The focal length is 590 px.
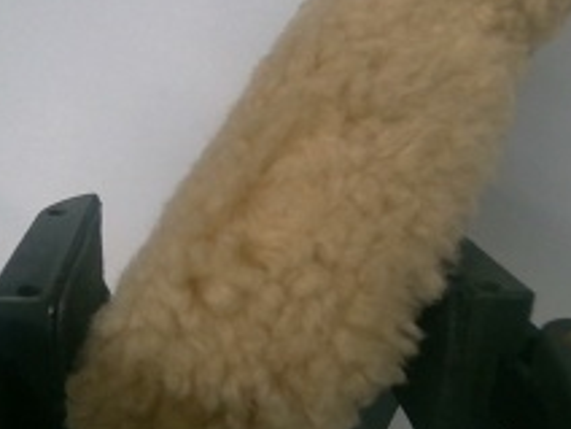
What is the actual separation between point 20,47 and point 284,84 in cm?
18.5

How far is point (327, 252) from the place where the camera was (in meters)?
0.078

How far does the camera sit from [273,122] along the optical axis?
0.084 m

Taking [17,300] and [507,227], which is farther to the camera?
[507,227]

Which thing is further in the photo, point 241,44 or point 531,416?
point 241,44

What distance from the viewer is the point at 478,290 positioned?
0.077 meters

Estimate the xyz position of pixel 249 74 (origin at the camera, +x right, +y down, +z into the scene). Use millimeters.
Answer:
(-13, -49, 205)

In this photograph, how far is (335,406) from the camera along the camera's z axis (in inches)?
3.06

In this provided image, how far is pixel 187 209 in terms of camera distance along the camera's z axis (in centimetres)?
8.2

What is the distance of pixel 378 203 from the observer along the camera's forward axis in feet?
0.259

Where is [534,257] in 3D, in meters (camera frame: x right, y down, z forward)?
(0.068, 0.012, 0.178)

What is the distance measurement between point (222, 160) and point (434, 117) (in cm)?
2.9

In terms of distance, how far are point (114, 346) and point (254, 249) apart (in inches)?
0.89

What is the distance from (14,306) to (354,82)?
5.4 centimetres

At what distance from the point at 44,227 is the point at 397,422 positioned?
124 millimetres

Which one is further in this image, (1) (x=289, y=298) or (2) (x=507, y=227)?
(2) (x=507, y=227)

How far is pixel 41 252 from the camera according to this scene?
0.079m

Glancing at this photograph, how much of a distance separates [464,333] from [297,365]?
2.1cm

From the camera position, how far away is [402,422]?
0.174 metres

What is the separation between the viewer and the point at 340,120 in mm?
82

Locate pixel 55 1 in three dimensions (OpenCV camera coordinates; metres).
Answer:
(-0.095, -0.088, 0.228)
